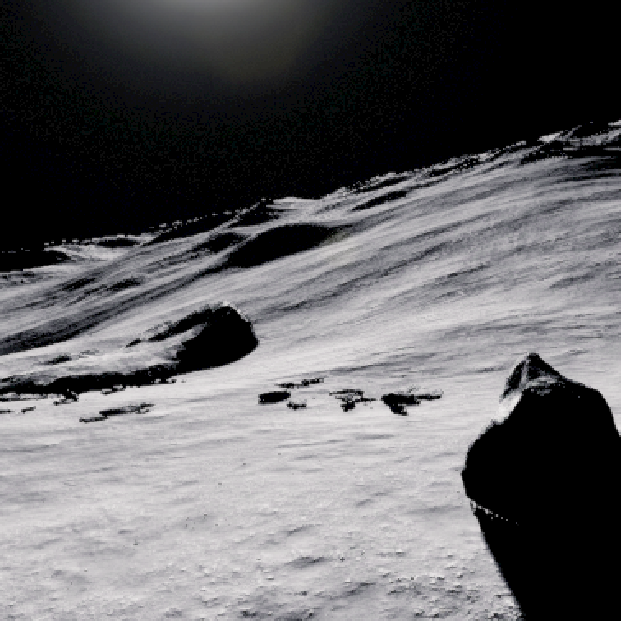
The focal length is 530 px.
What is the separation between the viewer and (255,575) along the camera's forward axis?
7746mm

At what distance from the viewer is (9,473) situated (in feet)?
49.3

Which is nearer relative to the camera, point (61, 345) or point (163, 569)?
point (163, 569)

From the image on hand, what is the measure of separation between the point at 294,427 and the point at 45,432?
994cm

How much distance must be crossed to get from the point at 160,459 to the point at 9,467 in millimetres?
4666

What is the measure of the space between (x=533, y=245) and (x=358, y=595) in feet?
194

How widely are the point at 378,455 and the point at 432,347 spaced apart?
1708 cm

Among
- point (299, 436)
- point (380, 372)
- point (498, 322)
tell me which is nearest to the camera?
point (299, 436)

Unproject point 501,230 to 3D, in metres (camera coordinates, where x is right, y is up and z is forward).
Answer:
(28.06, 11.41, 74.55)

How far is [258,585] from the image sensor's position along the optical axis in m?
7.48

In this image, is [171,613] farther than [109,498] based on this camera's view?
No

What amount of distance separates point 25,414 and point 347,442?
1748 centimetres

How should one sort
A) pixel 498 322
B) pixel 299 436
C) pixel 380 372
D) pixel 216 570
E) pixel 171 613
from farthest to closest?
pixel 498 322
pixel 380 372
pixel 299 436
pixel 216 570
pixel 171 613

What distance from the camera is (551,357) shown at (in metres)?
22.4

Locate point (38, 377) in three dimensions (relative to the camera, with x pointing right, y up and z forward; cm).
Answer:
(-2050, -533, 4301)

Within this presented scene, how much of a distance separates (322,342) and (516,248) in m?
30.5

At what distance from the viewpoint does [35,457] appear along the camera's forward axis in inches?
651

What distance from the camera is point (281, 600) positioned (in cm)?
704

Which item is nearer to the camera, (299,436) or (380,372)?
(299,436)

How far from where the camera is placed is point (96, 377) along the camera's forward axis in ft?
137

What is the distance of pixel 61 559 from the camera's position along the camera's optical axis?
939 centimetres

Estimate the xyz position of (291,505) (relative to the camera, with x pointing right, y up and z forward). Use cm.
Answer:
(-33, -376, 998)

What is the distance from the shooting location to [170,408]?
880 inches
